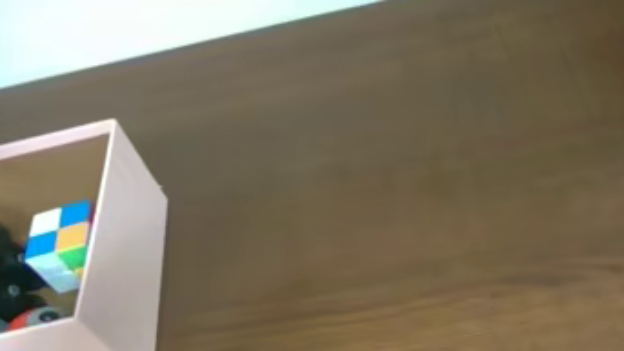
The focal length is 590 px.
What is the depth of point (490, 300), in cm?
42.9
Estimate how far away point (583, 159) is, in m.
0.500
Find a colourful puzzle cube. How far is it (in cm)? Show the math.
Pixel: (60, 226)
Edge pixels: (52, 285), (62, 208)
Span in the image = sqrt((62 - 52)^2 + (285 - 208)^2) = 78 px
Actual span ≈ 6.4 cm
Distance = focal length * actual span / span in the image = 590 * 6.4 / 78 = 48.4 cm
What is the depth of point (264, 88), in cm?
63.3
